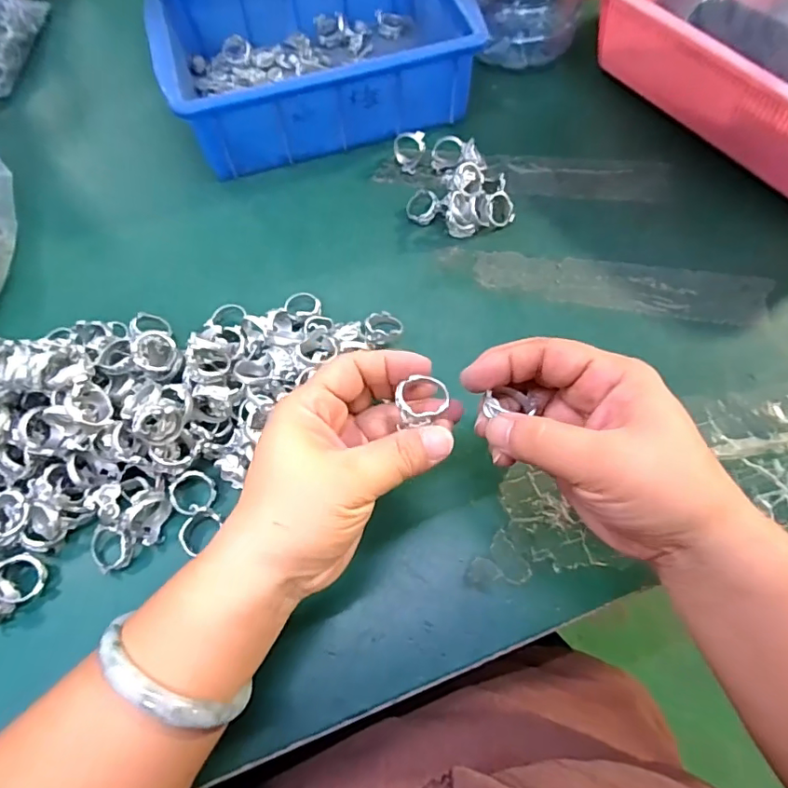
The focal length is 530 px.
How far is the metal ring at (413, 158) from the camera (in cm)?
42.7
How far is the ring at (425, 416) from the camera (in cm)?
24.9
